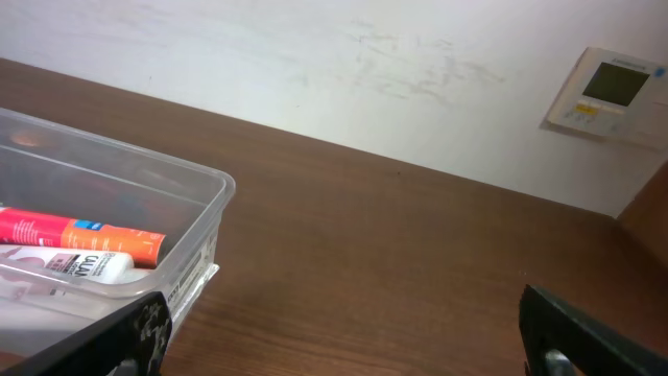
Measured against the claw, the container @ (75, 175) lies left.
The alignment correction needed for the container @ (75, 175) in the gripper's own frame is 0.217 meters left and 0.038 meters down.
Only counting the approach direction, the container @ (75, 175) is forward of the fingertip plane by 0.188 meters.
